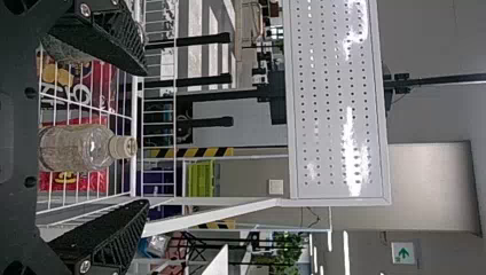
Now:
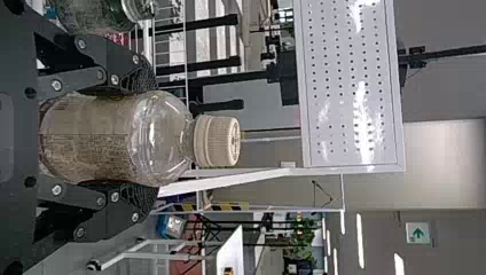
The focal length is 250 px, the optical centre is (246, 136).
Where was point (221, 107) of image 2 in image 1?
[210, 123]
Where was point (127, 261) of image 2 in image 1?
out of view
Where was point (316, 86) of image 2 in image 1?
[305, 117]
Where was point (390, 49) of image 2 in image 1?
[376, 84]
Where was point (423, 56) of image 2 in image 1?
[407, 83]
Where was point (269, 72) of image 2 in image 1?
[260, 92]
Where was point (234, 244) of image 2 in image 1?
[219, 265]
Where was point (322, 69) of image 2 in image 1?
[311, 100]
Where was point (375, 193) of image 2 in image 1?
[361, 213]
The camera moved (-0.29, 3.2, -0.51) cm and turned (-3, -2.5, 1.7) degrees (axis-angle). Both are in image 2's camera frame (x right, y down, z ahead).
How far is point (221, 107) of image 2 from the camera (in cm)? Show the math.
Match in image 1: (210, 123)
Lens distortion: small
Corrected for the turn = (210, 123) rotated by (3, 2.5, -1.7) degrees = (220, 111)
Disparity in y = 111 − 107 = 4 px, too small to triangulate
Depth ≈ 176.6 cm
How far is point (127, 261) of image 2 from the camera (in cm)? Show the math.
Match in image 1: out of view, so can't triangulate
Depth ≈ 171.1 cm
